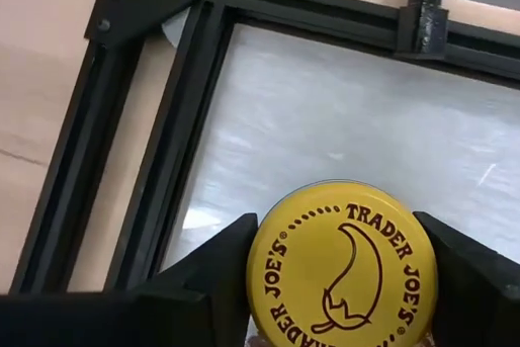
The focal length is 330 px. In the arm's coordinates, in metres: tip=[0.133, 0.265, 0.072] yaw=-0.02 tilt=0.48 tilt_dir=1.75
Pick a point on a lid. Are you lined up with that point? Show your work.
Lid: at (343, 262)
Where the gripper would land: (334, 230)
Gap right in the picture ≈ 0.002 m
Gap up in the picture ≈ -0.005 m
Picture right, in the arm's axes = (cos(yaw), sin(yaw)) = (cos(-0.02), sin(-0.02)) = (1.000, -0.020)
Picture up, in the arm's axes = (-sin(yaw), cos(yaw)) = (0.020, 1.000)
Move = gap right * picture right + gap up * picture up = 0.002 * (1.000, -0.020) + (-0.005) * (0.020, 1.000) = (0.002, -0.005) m
New position = tip + move = (0.133, 0.265) + (0.002, -0.005) = (0.135, 0.260) m
Length of the move = sqrt(0.002^2 + (-0.005)^2) = 0.005 m
Lined up (within 0.02 m)? 0.005 < 0.02, so yes
